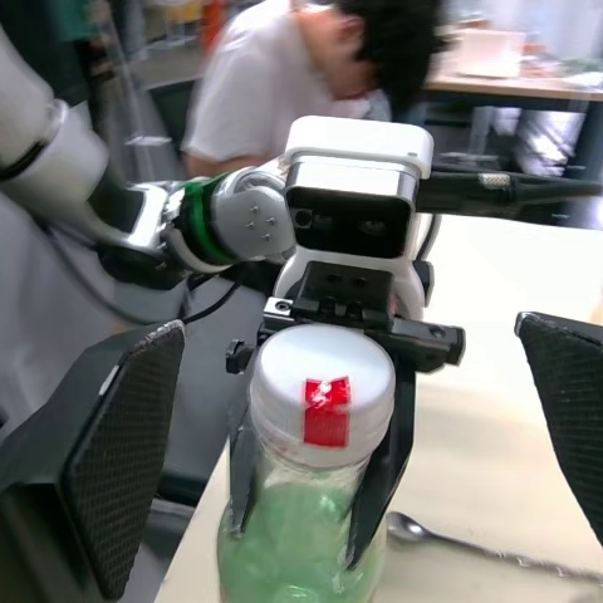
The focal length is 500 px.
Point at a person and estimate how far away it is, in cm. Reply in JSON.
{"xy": [318, 76], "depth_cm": 91.6}
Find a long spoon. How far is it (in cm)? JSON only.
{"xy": [469, 548], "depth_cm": 28.6}
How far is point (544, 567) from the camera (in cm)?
27.9
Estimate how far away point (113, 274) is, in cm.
36.2
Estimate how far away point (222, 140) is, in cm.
92.2
